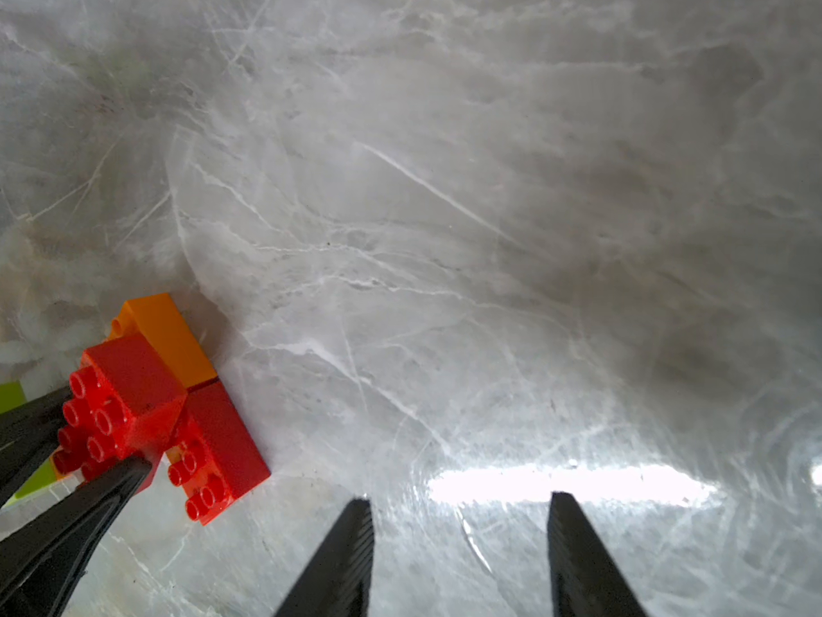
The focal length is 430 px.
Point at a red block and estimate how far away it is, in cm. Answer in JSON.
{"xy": [220, 468], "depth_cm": 18.4}
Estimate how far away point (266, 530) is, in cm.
20.7
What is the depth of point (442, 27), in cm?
12.9
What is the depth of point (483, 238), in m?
0.13
